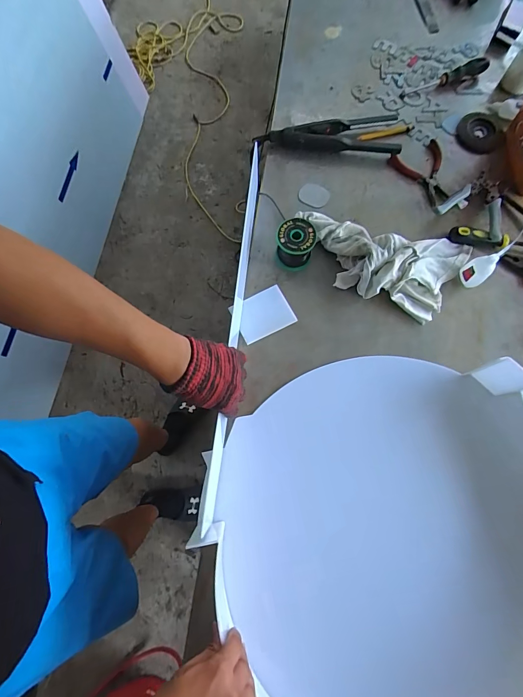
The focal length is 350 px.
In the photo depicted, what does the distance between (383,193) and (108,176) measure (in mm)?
1436

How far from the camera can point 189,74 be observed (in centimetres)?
180.1

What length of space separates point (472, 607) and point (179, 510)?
2.916 ft

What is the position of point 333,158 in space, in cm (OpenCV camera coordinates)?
(15.1, -39.7, 73.3)

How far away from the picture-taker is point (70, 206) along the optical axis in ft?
5.614

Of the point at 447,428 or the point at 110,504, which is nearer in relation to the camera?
the point at 447,428

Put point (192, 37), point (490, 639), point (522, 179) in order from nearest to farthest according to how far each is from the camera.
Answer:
point (490, 639) < point (522, 179) < point (192, 37)

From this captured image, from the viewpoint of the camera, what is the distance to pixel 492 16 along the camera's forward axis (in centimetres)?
92.5

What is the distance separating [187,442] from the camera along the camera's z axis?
128.7 centimetres

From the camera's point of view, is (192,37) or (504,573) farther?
(192,37)

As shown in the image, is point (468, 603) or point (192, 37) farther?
point (192, 37)

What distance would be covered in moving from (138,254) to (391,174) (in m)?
1.110

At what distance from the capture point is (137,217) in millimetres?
1564

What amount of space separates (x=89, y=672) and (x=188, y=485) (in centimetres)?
62.6

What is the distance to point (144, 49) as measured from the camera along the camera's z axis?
1.753m

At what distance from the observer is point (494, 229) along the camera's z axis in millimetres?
661

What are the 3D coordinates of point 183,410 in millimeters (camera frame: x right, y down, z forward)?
(-287, 228, 1283)

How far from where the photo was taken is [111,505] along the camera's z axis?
4.205 feet

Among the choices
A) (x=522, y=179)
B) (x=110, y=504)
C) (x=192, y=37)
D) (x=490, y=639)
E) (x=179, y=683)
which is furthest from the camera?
(x=192, y=37)

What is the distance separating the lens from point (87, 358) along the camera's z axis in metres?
1.374

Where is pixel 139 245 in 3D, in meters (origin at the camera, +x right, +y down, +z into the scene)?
(-0.529, -0.446, 1.517)

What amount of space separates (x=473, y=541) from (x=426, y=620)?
0.154 metres

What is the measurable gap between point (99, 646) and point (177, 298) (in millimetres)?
1226
